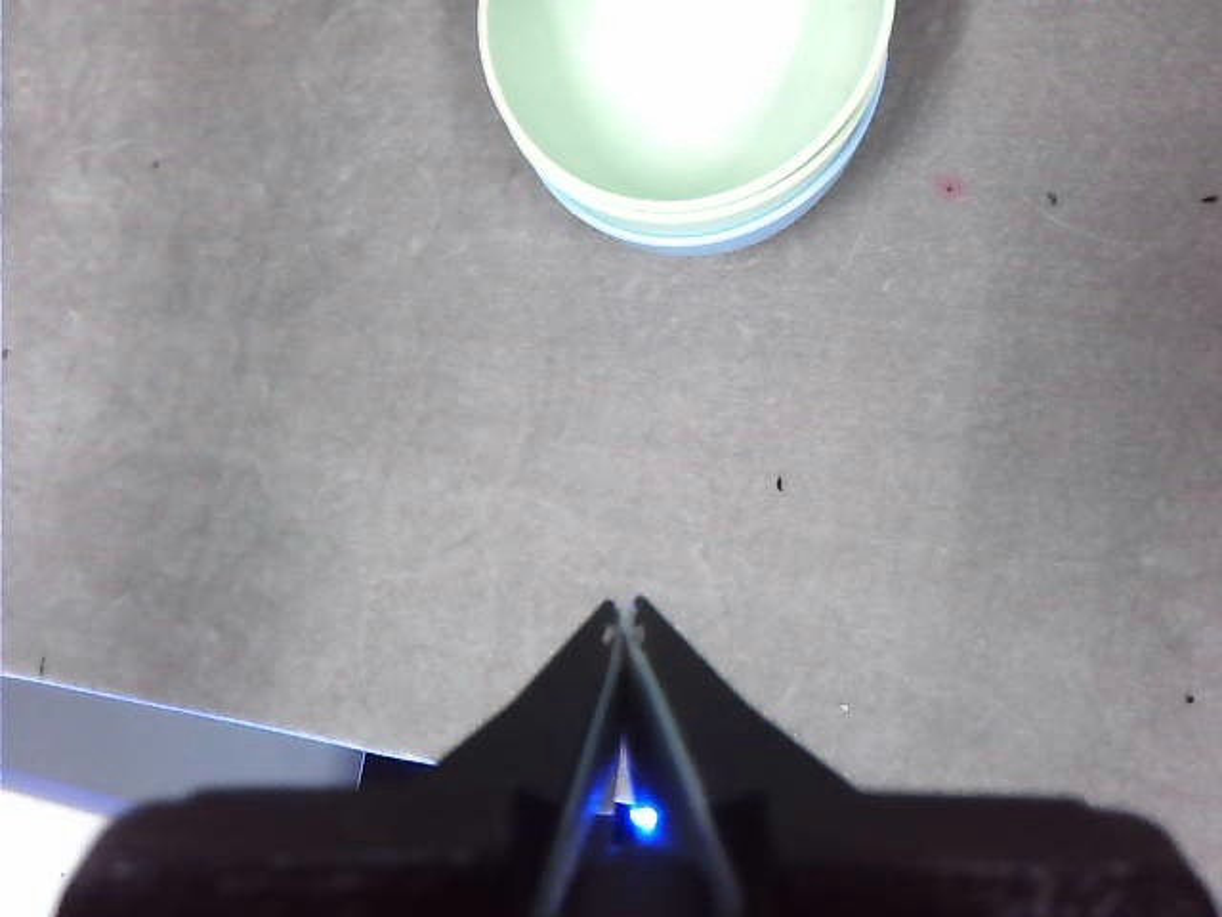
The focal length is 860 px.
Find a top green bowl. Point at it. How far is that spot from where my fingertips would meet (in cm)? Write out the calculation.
Where the fingertips would meet: pixel (625, 621), depth ~ 13.4 cm
Top green bowl: pixel (669, 106), depth ~ 37.0 cm
Ahead = object depth - fingertip depth = 37.0 - 13.4 = 23.6 cm
Right of the fingertips ~ 1.9 cm
Down from the fingertips ~ -17.6 cm
Distance = sqrt(ahead**2 + right**2 + down**2) = sqrt(23.6**2 + 1.9**2 + (-17.6)**2) = 29.5 cm
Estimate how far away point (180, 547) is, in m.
0.396
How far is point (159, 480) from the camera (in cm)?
40.4
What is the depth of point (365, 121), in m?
0.408
